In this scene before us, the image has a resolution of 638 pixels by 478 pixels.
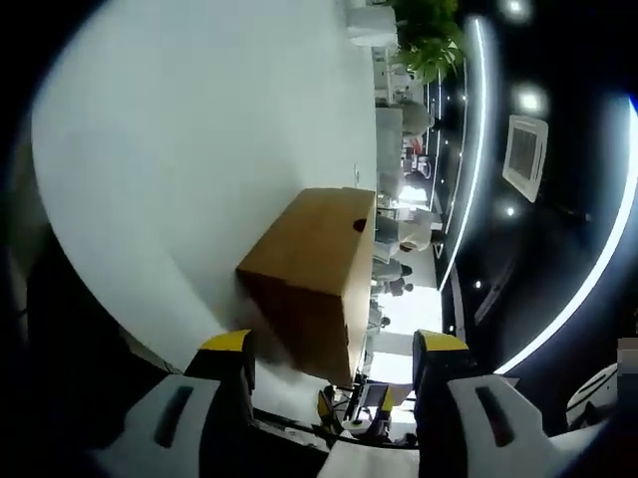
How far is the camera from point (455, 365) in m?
0.067

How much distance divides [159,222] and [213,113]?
84mm

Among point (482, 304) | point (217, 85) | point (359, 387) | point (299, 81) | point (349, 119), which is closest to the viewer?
point (217, 85)

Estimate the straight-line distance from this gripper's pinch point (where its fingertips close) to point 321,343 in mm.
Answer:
93

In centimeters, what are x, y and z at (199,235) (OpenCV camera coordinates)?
(-8.9, -0.5, 12.4)

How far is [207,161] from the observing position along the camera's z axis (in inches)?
4.70

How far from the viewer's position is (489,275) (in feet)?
10.651

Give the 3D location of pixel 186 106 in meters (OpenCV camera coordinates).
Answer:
(-0.090, -0.086, 0.088)

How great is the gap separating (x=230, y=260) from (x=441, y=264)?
6.064m

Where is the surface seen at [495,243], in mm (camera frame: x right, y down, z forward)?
(3133, 8, 3087)

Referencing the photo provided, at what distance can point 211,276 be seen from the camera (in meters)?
0.138

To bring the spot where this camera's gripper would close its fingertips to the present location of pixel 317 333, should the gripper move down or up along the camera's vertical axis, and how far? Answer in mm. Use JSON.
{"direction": "down", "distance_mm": 35}

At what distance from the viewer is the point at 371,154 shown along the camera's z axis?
88.4cm

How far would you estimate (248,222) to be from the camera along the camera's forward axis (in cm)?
17.5

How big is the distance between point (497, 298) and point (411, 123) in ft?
10.864

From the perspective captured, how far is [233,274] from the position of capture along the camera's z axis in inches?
6.41

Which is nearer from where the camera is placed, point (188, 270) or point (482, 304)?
point (188, 270)

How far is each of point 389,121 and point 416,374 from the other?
1401 millimetres

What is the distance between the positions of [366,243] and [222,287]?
14.0cm

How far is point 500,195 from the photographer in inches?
111.19

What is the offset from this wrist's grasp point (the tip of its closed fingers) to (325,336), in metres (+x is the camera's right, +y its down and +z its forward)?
(-0.002, 0.037, 0.061)

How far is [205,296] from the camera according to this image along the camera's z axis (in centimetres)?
13.2

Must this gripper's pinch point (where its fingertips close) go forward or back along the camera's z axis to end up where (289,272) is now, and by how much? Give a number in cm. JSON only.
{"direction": "forward", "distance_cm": 3.2}

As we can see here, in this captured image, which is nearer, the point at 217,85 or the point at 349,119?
the point at 217,85

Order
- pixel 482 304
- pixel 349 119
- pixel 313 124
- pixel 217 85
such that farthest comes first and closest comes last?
pixel 482 304
pixel 349 119
pixel 313 124
pixel 217 85

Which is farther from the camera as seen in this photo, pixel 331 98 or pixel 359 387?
pixel 359 387

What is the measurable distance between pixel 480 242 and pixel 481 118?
8.486 ft
